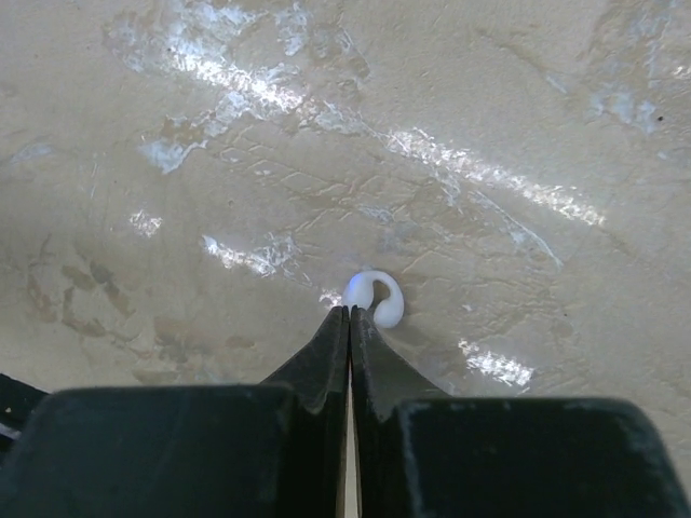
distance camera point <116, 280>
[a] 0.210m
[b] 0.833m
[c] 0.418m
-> a
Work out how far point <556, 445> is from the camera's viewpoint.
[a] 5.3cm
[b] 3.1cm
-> b
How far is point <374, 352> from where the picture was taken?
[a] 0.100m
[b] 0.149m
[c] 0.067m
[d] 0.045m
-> a
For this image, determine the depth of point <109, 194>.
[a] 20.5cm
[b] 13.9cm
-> a
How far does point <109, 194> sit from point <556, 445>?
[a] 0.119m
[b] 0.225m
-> b
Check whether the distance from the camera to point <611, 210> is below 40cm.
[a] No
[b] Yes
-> b
